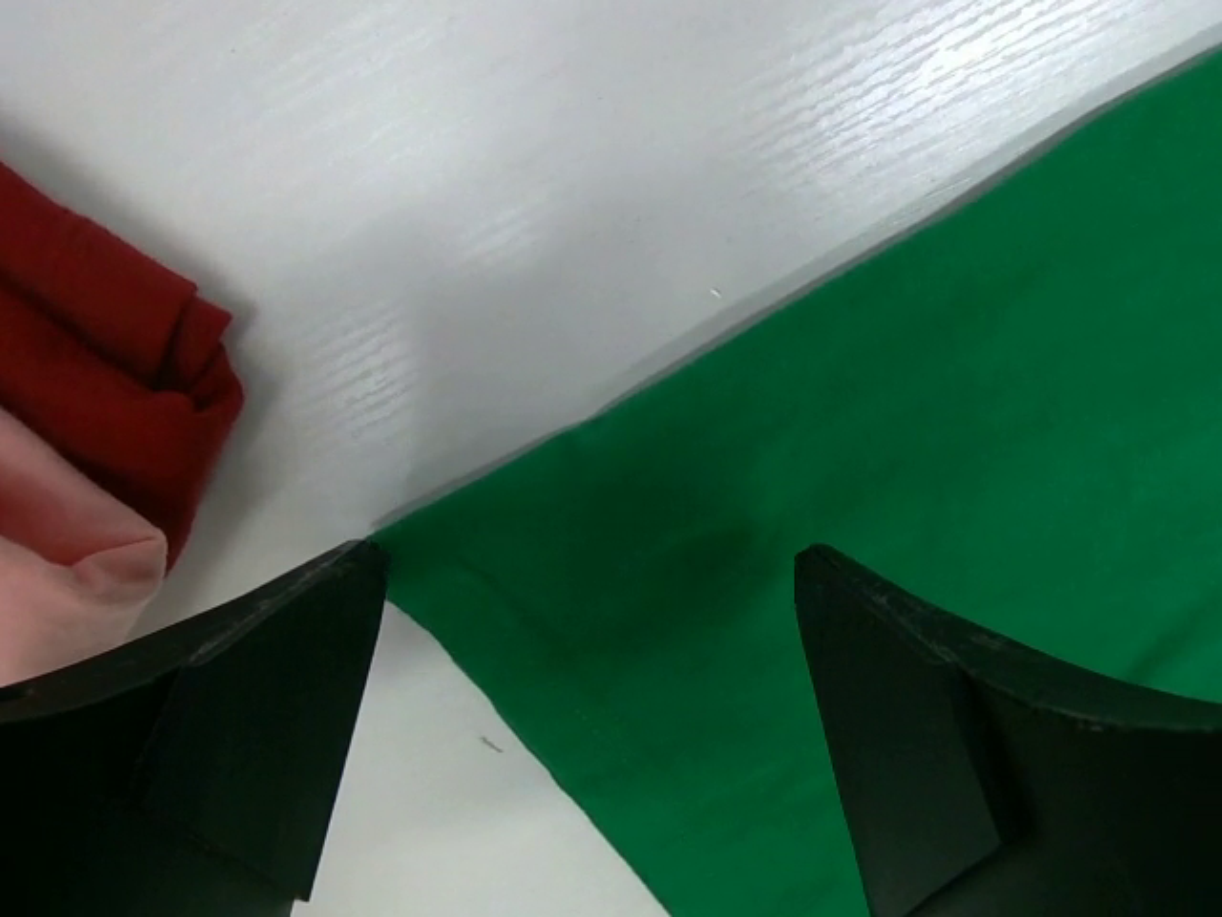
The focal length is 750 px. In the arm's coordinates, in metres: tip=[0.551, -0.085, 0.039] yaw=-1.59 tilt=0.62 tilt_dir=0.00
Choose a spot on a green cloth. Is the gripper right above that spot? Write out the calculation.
Green cloth: at (982, 415)
Spot straight below the gripper: (591, 522)
Offset right in the image ≈ 0.084 m
Offset up in the image ≈ 0.024 m
Image right, in the arm's axes = (cos(yaw), sin(yaw)) = (cos(-1.59), sin(-1.59)) = (-0.019, -1.000)
Image up, in the arm's axes = (-sin(yaw), cos(yaw)) = (1.000, -0.019)
Move = offset right × image right + offset up × image up = 0.084 × (-0.019, -1.000) + 0.024 × (1.000, -0.019) = (0.022, -0.084) m
New position = tip + move = (0.551, -0.085) + (0.022, -0.084) = (0.573, -0.169) m
Length of the move = √(0.022² + (-0.084)²) = 0.087 m
Lined up (within 0.02 m)? 0.087 ≥ 0.02, so no
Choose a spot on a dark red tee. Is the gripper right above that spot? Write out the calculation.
Dark red tee: at (117, 371)
Spot straight below the gripper: (591, 522)
Offset right in the image ≈ -0.086 m
Offset up in the image ≈ 0.037 m
Image right, in the arm's axes = (cos(yaw), sin(yaw)) = (cos(-1.59), sin(-1.59)) = (-0.019, -1.000)
Image up, in the arm's axes = (-sin(yaw), cos(yaw)) = (1.000, -0.019)
Move = offset right × image right + offset up × image up = -0.086 × (-0.019, -1.000) + 0.037 × (1.000, -0.019) = (0.039, 0.085) m
New position = tip + move = (0.551, -0.085) + (0.039, 0.085) = (0.590, 0.000) m
Length of the move = √(0.039² + 0.085²) = 0.094 m
Lined up (within 0.02 m)? 0.094 ≥ 0.02, so no
